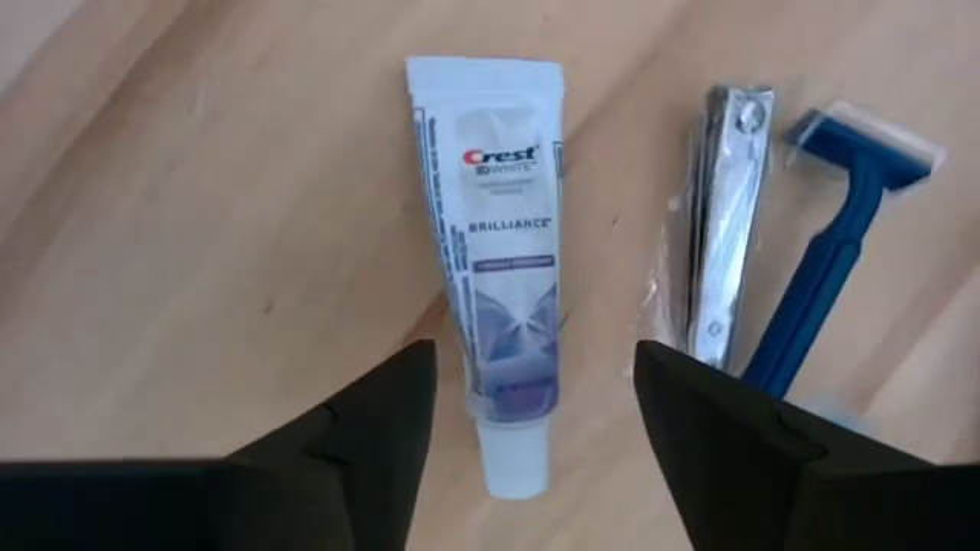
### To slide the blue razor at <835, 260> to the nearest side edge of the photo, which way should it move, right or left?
right

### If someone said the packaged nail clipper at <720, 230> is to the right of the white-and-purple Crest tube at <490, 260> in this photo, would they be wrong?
no

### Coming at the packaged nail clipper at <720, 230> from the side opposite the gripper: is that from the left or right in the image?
right

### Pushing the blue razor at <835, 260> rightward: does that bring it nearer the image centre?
no

